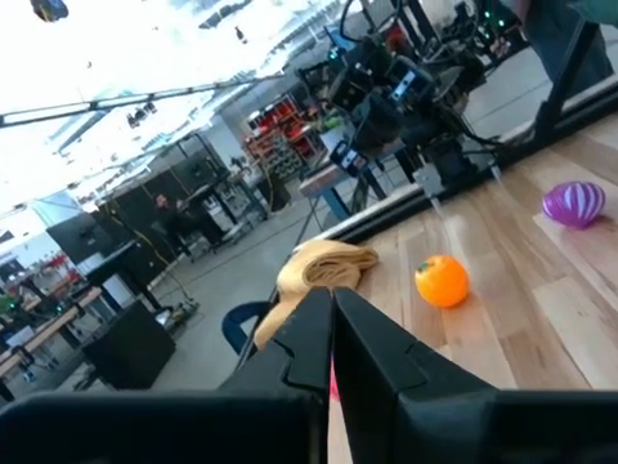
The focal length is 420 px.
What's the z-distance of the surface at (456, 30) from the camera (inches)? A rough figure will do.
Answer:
21 in
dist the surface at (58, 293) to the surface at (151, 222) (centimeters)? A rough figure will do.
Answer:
128 cm
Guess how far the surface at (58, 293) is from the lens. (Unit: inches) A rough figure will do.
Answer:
152 in
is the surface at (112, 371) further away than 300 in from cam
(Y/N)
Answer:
N
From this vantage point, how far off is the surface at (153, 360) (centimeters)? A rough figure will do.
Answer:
351 cm
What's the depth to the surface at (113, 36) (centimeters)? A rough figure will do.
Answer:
423 cm
